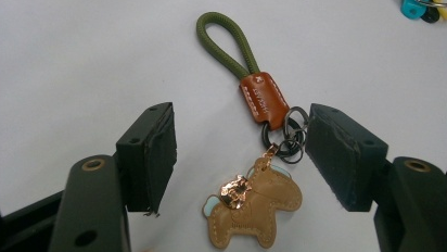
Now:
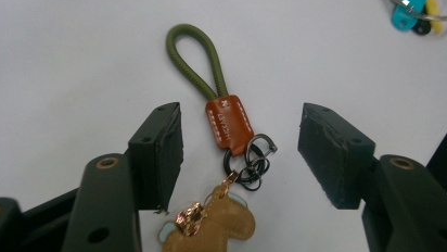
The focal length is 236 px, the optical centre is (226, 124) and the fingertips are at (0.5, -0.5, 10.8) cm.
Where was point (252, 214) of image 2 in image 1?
[297, 185]
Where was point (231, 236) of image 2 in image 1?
[278, 208]
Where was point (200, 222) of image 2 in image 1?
[245, 194]
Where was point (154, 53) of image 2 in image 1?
[185, 39]
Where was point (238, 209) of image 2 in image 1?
[282, 180]
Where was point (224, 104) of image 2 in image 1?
[258, 80]
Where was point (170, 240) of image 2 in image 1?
[216, 214]
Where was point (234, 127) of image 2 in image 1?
[270, 101]
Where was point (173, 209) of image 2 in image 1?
[214, 184]
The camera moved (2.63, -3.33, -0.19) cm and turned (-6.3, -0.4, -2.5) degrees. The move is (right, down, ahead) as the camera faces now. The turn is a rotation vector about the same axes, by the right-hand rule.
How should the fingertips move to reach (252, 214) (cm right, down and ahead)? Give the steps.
Match in image 1: (297, 185)
Lens distortion: small
Without the rotation = (297, 185) rotated by (6.3, 0.4, 2.5) degrees = (295, 161)
Parallax in y = 161 - 214 = -53 px
Pixels from centre = 161 - 124 = 37 px
Depth = (focal length * move down - pixels from centre * move ahead) / parallax = (236 * (-3.33) - 37 * (-0.19)) / (-53) = (-785.88 - (-7.03)) / (-53) = -778.85 / (-53) = 14.7 cm
Right of the camera = (x - centre x) * depth / focal length = (252 - 226) * 14.7 / 236 = 1.6 cm
Down from the camera = (y - centre y) * depth / focal length = (214 - 124) * 14.7 / 236 = 5.6 cm
From the fingertips = (right, down, depth) - fingertips = (1.6, 5.6, 14.7) - (0.5, -0.5, 10.8) = (1.1, 6.1, 3.9) cm
Between the fingers? no
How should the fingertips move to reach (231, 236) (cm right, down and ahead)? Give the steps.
Match in image 1: (278, 208)
Lens distortion: small
Without the rotation = (278, 208) rotated by (6.3, 0.4, 2.5) degrees = (275, 182)
Parallax in y = 182 - 236 = -54 px
Pixels from centre = 182 - 124 = 58 px
Depth = (focal length * move down - pixels from centre * move ahead) / parallax = (236 * (-3.33) - 58 * (-0.19)) / (-54) = (-785.88 - (-11.02)) / (-54) = -774.86 / (-54) = 14.3 cm
Right of the camera = (x - centre x) * depth / focal length = (231 - 226) * 14.3 / 236 = 0.3 cm
Down from the camera = (y - centre y) * depth / focal length = (236 - 124) * 14.3 / 236 = 6.8 cm
From the fingertips = (right, down, depth) - fingertips = (0.3, 6.8, 14.3) - (0.5, -0.5, 10.8) = (-0.2, 7.3, 3.5) cm
Between the fingers? no
